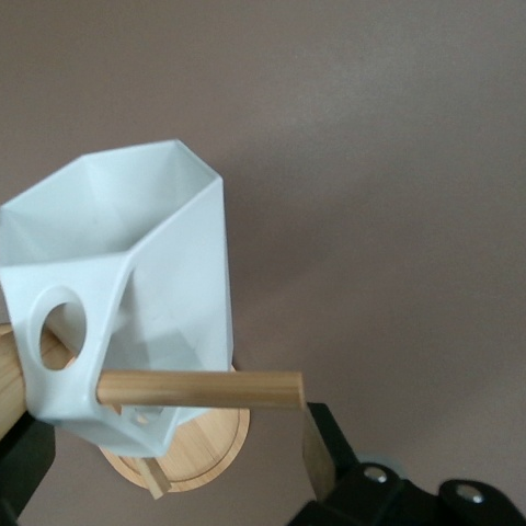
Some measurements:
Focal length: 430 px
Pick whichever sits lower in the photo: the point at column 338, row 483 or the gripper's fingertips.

the point at column 338, row 483

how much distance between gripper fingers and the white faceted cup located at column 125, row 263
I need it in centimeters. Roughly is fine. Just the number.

7

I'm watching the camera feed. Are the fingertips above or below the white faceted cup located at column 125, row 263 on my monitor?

below

